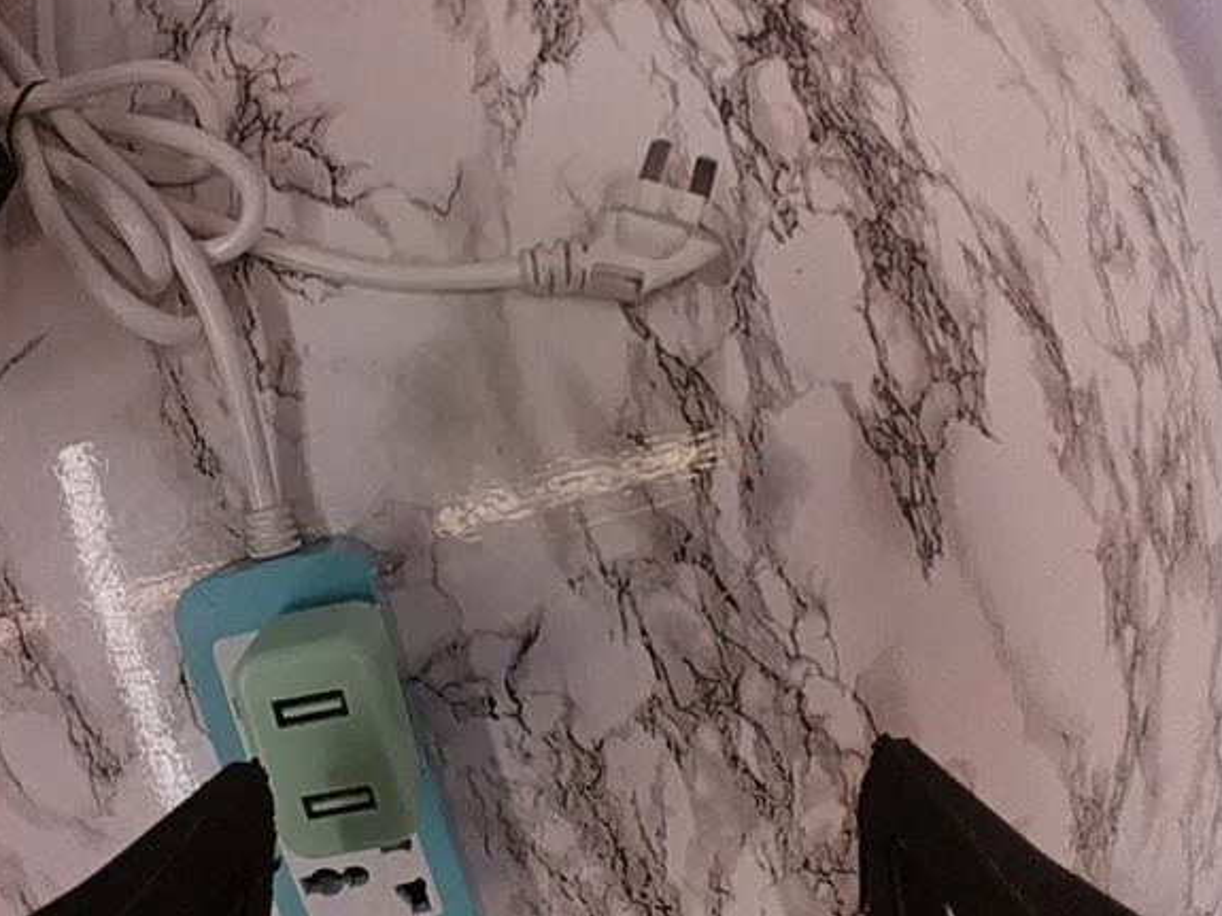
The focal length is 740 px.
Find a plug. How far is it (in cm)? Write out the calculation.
Pixel: (659, 230)
Opposite edges: (604, 204), (671, 284)
Size in pixels = √((671 - 604)² + (284 - 204)²) = 104 px
True size ≈ 2.7 cm
Distance = focal length · true size / size in pixels = 740 · 2.7 / 104 = 19.2 cm
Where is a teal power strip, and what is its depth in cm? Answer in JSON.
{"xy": [234, 602], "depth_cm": 15.2}
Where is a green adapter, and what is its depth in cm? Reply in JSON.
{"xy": [319, 706], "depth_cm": 11.2}
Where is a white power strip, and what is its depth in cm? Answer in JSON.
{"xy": [358, 893], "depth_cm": 15.3}
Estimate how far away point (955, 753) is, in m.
0.22
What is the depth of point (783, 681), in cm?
21.0
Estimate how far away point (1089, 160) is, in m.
0.26
